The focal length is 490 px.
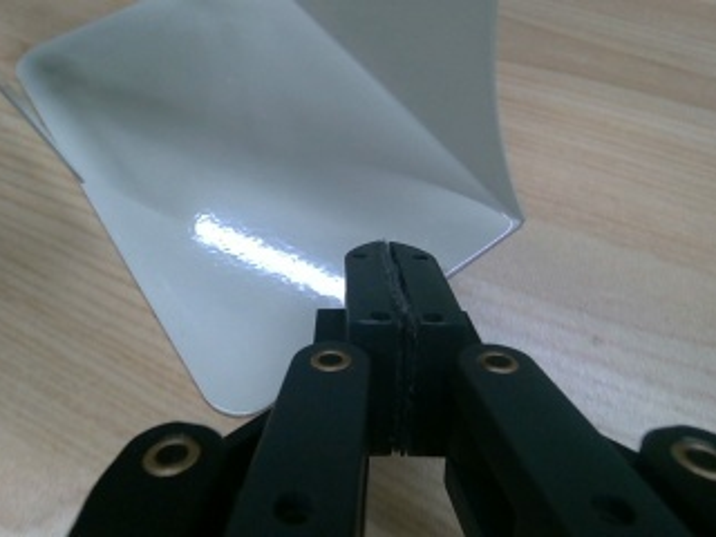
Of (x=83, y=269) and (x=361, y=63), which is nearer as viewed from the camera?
(x=83, y=269)

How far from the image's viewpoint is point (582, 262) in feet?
0.39

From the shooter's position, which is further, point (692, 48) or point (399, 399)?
point (692, 48)

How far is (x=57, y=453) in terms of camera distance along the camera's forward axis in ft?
0.33

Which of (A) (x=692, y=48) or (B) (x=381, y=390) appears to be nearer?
(B) (x=381, y=390)

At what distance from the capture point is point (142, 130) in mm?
127

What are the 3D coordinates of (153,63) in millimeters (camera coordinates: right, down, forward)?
(-61, -61, 143)

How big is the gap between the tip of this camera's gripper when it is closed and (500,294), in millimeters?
28

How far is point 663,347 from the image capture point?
11.0 cm

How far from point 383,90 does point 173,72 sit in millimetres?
62

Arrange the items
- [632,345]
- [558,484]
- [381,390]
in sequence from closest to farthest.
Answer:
1. [558,484]
2. [381,390]
3. [632,345]

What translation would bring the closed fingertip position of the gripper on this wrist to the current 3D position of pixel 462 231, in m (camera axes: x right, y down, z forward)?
(0.020, -0.016, 0.008)

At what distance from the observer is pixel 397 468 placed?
99mm

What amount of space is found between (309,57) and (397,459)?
0.373 feet

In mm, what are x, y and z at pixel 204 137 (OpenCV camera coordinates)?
(-40, -34, 125)

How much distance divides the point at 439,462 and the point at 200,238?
6.9 cm

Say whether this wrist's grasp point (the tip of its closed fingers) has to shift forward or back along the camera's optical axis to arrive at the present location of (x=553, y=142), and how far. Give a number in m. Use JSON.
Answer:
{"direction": "forward", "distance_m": 0.023}

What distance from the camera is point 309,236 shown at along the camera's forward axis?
0.11 metres

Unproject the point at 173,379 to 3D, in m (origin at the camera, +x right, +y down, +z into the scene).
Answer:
(-0.041, 0.025, 0.107)

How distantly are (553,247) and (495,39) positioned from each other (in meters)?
0.07

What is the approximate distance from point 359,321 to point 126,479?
0.04m

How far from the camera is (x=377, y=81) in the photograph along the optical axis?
0.14 metres

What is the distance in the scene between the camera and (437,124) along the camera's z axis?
0.14 meters

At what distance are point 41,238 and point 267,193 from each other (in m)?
0.06

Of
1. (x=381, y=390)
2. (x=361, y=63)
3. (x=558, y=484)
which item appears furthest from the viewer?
(x=361, y=63)

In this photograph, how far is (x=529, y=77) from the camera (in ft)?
0.48

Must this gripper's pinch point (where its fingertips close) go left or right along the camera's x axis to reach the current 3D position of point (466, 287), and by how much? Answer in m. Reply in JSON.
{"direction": "right", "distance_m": 0.020}
